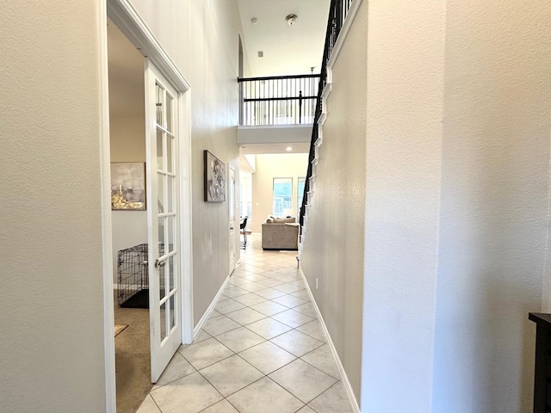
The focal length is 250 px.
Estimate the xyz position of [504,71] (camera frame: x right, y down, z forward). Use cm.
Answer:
(121, -71, 134)

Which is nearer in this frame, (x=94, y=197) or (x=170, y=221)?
(x=94, y=197)

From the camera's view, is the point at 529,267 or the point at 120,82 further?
the point at 120,82

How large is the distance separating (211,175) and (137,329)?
1862mm

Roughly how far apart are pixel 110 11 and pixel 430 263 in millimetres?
2149

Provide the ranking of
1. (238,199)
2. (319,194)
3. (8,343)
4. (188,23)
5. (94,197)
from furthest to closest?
(238,199)
(319,194)
(188,23)
(94,197)
(8,343)

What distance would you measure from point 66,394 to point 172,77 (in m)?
2.09

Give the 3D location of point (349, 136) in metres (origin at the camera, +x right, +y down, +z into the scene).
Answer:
(0.53, -0.50, 1.81)

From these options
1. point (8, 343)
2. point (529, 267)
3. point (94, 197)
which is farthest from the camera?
point (529, 267)

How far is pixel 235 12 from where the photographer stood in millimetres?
4984

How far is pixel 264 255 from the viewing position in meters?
6.66

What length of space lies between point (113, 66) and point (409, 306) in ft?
11.5

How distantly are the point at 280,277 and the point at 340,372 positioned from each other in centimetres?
268

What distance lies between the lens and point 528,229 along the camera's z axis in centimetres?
134

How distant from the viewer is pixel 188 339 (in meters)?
2.38

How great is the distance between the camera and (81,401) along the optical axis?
1.08 meters

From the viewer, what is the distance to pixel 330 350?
91.7 inches

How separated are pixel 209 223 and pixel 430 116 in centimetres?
244

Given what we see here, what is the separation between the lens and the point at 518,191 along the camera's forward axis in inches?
52.8

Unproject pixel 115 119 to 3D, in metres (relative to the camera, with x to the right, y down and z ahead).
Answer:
(-2.54, -1.39, 4.03)

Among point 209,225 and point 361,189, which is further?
point 209,225

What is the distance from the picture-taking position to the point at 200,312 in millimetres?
2674

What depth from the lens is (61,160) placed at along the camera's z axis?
960 mm
